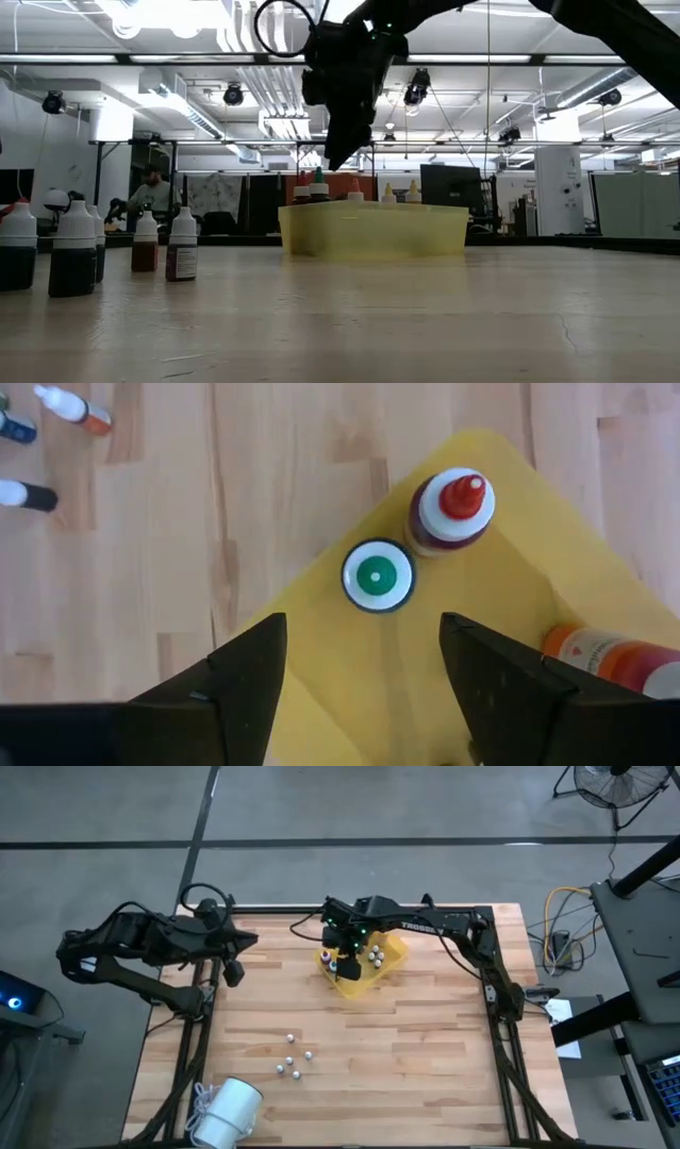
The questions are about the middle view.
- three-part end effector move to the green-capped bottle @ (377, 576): 0.5 centimeters right, 0.7 centimeters up, 2.9 centimeters forward
